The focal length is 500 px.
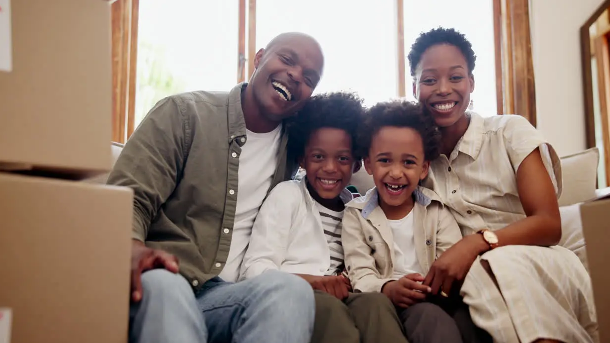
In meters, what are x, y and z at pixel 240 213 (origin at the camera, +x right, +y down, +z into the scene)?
(-0.17, 0.11, 1.31)

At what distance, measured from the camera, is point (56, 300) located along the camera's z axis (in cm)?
62

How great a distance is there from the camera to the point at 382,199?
1396 mm

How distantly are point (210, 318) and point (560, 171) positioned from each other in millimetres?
971

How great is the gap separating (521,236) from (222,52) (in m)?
2.53

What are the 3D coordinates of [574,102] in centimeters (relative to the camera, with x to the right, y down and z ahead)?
(163, -42, 301)

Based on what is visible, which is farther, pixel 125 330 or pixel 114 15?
pixel 114 15

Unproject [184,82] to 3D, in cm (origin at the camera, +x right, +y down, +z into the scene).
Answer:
(-77, -57, 320)

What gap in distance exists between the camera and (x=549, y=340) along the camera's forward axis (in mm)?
916

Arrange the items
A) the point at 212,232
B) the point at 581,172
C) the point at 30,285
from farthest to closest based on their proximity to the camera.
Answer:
the point at 581,172 → the point at 212,232 → the point at 30,285

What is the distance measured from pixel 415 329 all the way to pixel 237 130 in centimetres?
67

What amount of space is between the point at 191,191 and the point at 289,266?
0.31 meters

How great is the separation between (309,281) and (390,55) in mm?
2495

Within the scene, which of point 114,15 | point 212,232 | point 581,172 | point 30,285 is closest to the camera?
point 30,285

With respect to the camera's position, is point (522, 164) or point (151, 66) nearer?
point (522, 164)

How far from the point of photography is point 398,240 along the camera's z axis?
1.32 metres

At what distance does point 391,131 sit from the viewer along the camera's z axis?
139cm

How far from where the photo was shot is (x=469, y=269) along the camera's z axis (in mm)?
1088

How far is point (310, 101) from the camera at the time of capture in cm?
155

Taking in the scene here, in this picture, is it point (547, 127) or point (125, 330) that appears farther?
point (547, 127)

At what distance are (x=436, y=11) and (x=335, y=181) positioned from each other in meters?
2.39

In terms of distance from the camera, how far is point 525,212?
1225mm

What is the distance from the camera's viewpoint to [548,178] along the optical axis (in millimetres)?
1220
